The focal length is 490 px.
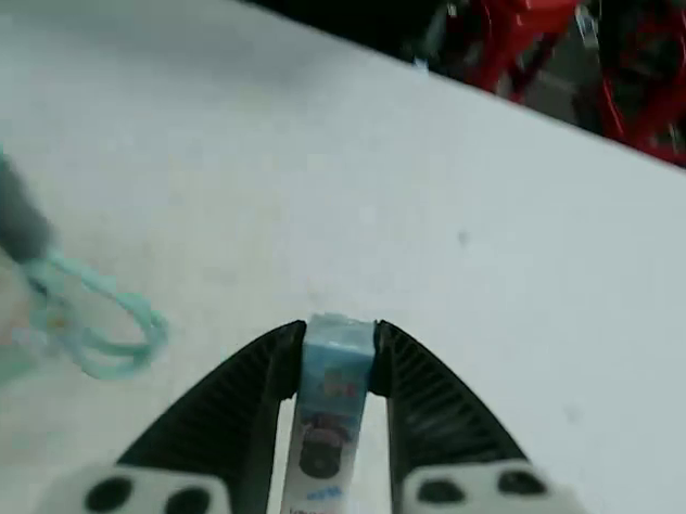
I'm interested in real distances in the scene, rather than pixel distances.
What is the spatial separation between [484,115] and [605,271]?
6.93 inches

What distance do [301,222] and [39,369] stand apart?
0.186 metres

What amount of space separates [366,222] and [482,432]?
295 mm

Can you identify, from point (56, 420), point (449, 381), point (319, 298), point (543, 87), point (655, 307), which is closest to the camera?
point (449, 381)

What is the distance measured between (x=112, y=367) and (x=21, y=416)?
52mm

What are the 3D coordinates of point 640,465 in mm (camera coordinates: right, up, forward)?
(223, -157, 362)

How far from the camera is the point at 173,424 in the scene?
91 millimetres

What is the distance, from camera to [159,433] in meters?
0.088

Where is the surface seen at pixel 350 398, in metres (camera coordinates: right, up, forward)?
(0.002, -0.036, 0.125)

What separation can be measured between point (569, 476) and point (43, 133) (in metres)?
0.432

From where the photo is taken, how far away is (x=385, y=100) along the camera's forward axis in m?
0.425

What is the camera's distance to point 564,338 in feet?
1.273

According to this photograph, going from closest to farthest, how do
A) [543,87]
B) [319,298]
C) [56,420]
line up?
[56,420]
[319,298]
[543,87]

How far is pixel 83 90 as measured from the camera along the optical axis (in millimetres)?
349

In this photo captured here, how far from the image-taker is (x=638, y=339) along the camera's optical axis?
0.406 m

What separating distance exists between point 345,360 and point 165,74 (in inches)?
12.91

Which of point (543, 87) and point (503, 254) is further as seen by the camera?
point (543, 87)

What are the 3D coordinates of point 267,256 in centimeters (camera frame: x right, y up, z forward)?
(-5.3, 0.0, 34.7)

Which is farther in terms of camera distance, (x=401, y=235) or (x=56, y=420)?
(x=401, y=235)

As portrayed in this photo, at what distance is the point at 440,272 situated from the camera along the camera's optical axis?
0.380 m

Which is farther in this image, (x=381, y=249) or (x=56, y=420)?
(x=381, y=249)

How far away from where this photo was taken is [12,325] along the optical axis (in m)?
0.290

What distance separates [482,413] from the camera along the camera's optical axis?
3.69 inches
